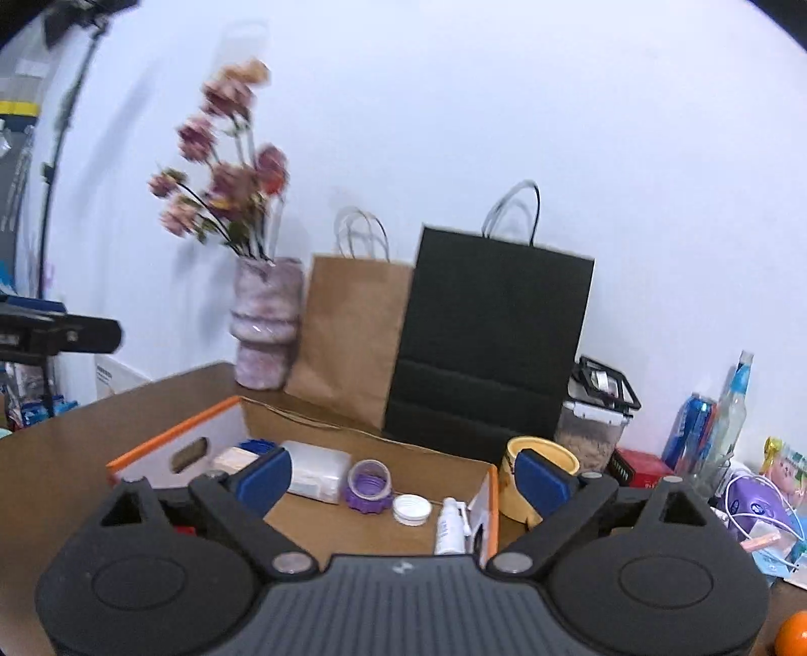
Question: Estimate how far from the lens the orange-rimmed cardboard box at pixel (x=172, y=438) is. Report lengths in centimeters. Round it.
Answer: It's roughly 33 cm from the lens.

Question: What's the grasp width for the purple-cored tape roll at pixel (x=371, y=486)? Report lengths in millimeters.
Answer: Somewhere near 52 mm.

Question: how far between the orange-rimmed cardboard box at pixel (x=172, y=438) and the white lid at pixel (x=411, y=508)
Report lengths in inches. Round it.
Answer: Just about 11 in.

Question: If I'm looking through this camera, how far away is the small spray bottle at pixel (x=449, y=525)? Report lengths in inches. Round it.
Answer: 14 in.

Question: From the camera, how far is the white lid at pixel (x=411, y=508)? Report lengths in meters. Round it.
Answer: 0.38 m from the camera.

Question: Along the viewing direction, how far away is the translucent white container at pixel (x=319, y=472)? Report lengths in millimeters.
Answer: Looks like 389 mm.

